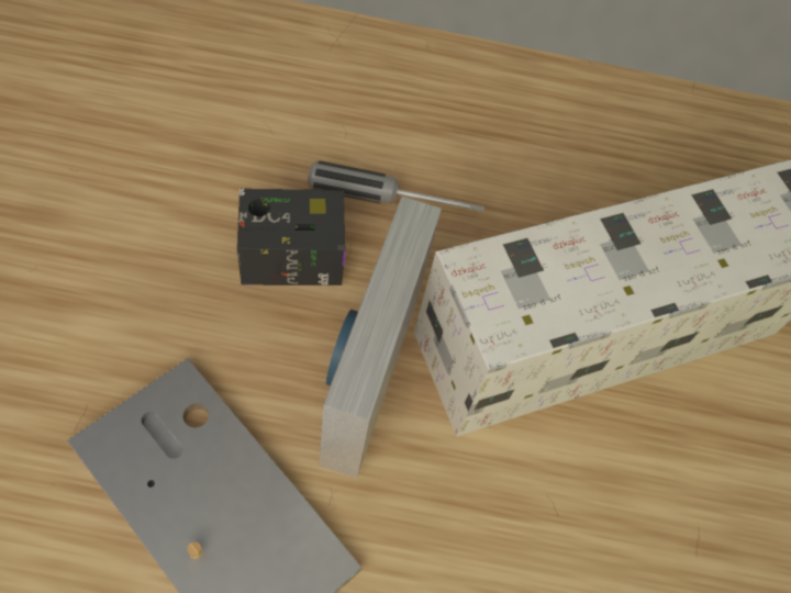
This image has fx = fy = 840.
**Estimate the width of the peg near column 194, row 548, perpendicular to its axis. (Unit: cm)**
0.7 cm

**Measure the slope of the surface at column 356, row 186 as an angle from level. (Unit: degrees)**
51 deg

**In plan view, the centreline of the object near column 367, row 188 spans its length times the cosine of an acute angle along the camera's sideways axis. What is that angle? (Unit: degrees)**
10 deg

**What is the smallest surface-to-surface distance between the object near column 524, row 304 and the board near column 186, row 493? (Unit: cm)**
9.5 cm

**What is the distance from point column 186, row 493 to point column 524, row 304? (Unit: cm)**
21.4 cm

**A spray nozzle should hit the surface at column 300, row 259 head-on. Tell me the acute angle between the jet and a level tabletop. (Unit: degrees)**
0 deg

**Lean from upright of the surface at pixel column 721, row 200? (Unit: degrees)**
90 deg

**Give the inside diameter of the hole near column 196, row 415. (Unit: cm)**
1.5 cm

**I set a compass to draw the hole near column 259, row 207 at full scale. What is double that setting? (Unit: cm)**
1.4 cm

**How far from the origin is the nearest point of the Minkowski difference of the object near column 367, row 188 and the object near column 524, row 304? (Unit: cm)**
7.0 cm

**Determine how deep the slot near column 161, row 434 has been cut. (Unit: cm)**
0.8 cm

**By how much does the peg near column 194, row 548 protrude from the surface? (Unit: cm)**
0.9 cm

